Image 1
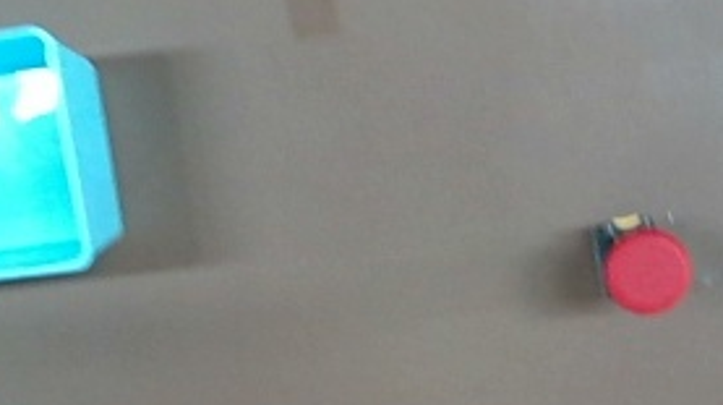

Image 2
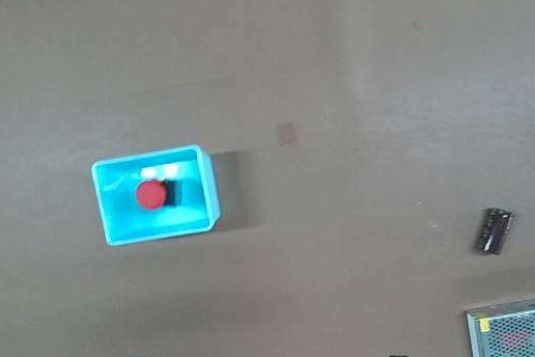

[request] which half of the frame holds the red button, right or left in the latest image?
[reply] left
